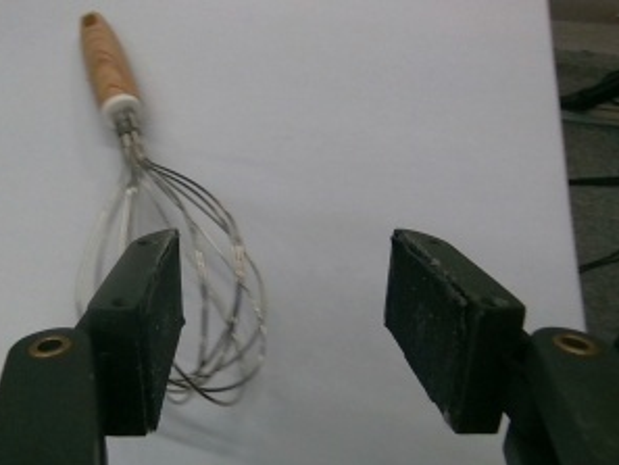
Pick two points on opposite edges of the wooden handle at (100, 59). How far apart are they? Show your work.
Real size ≈ 2.1 cm
Endpoints: (85, 64), (123, 52)
Size in the image = √((123 − 85)² + (64 − 52)²) = 40 px
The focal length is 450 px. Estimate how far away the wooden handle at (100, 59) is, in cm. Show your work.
Distance = focal length × real size ÷ size in the image = 450 × 2.1 ÷ 40 = 23.6 cm
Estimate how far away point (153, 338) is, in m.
0.08
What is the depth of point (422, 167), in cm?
20.1
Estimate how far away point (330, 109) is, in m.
0.23
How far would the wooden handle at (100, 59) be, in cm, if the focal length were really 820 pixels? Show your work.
Distance = focal length × real size ÷ size in the image = 820 × 2.1 ÷ 40 = 43.0 cm
